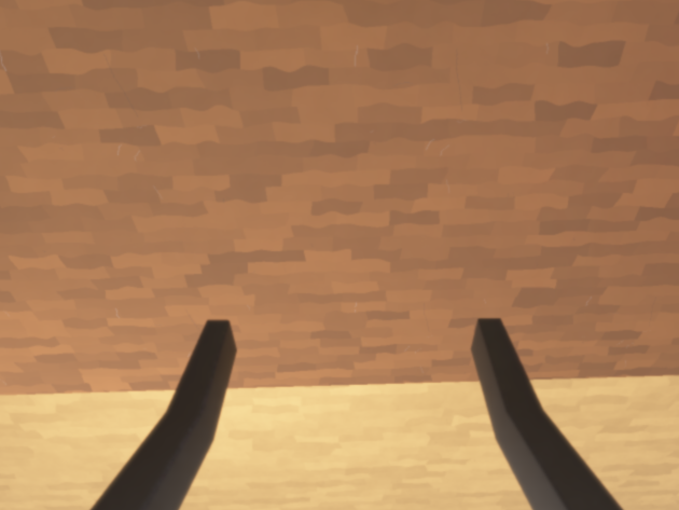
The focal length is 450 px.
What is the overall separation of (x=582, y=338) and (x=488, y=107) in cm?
25.0

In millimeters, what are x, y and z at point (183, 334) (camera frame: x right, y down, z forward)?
(-137, 70, 396)

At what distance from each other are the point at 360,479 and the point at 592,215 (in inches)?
77.54

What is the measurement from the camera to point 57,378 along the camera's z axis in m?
0.431

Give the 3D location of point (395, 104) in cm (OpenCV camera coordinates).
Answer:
(3.4, -9.2, 27.3)

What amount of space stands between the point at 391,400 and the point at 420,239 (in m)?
1.418

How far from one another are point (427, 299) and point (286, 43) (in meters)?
0.223

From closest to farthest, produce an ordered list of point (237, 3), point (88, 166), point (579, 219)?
1. point (237, 3)
2. point (88, 166)
3. point (579, 219)

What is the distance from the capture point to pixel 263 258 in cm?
34.5

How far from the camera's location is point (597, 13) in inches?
9.57

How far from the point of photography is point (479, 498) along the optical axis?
2.137 metres

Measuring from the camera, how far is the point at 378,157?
0.295m

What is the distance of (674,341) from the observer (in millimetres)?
410

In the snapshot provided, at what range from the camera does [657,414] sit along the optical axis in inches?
67.82

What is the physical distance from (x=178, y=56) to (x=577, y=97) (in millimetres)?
239

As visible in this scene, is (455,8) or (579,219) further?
(579,219)

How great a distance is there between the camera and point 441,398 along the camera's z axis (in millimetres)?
1634

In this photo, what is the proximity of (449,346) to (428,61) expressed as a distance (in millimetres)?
254

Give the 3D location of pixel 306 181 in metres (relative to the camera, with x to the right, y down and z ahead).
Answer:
(-0.022, -0.050, 0.305)

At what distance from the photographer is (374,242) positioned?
33.7 cm

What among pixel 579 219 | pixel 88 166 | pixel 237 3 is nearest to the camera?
pixel 237 3
